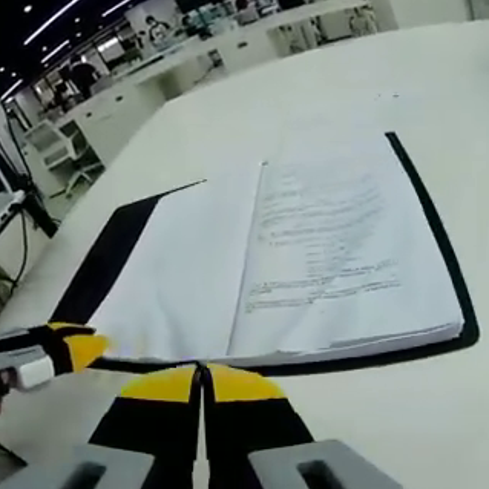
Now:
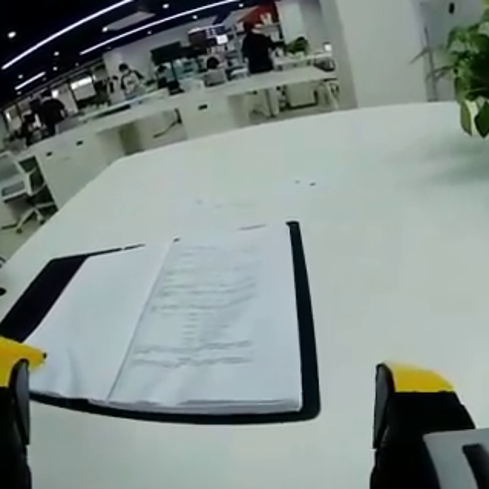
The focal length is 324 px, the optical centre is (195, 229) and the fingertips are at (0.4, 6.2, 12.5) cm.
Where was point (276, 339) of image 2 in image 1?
[419, 256]
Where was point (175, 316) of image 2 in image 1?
[291, 244]
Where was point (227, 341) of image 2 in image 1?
[364, 264]
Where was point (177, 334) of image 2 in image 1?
[299, 265]
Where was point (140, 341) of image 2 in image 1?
[253, 279]
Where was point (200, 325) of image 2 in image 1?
[325, 251]
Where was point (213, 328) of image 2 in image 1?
[342, 252]
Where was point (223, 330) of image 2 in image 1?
[354, 253]
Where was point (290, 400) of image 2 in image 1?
[454, 324]
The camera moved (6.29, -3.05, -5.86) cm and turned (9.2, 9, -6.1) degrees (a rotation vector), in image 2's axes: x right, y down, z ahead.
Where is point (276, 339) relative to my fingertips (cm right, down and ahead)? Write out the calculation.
Match in image 1: (419, 256)
Lens distortion: too large to triangulate
Estimated depth ≈ 29.2 cm
Right of the camera ≈ 7.8 cm
Down from the camera ≈ 10.6 cm
From the fingertips = (right, down, depth) - fingertips = (7.8, 10.6, 29.2) - (0.4, 6.2, 12.5) = (7.4, 4.4, 16.7) cm
Between the fingers? no
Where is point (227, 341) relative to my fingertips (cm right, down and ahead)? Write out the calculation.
Match in image 1: (364, 264)
Lens distortion: too large to triangulate
Estimated depth ≈ 31.0 cm
Right of the camera ≈ 3.2 cm
Down from the camera ≈ 11.2 cm
From the fingertips = (right, down, depth) - fingertips = (3.2, 11.2, 31.0) - (0.4, 6.2, 12.5) = (2.8, 5.0, 18.5) cm
Between the fingers? no
